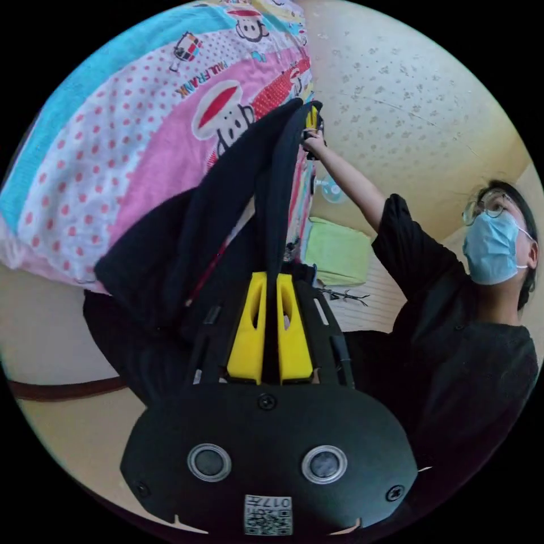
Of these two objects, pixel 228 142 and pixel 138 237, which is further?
pixel 228 142

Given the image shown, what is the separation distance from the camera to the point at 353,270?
2.00 m

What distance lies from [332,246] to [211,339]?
2.18 metres

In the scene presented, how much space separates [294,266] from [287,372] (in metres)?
0.66

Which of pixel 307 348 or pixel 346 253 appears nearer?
pixel 307 348

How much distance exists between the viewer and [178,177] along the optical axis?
143mm

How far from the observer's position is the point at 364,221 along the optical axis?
1.81m

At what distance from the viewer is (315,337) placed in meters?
0.07

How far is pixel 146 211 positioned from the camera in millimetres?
118

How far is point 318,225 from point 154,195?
2.18 m

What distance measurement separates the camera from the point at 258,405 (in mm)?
45

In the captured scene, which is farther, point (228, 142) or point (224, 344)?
point (228, 142)

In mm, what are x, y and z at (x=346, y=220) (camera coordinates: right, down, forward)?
(966, -773, 1928)

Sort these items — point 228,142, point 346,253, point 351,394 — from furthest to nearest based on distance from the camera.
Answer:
1. point 346,253
2. point 228,142
3. point 351,394

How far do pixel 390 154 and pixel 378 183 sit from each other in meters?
0.35

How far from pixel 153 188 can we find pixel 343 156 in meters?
1.55

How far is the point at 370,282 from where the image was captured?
84.29 inches

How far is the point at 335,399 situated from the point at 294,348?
30mm

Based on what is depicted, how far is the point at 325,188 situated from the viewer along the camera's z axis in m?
1.28

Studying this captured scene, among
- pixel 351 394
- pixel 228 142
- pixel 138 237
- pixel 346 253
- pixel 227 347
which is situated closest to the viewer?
pixel 351 394

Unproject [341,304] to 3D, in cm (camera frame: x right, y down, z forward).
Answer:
(96.8, 37.7, 216.8)

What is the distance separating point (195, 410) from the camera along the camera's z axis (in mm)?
40

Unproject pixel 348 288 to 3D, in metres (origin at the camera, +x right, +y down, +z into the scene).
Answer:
(1.066, 0.156, 2.156)
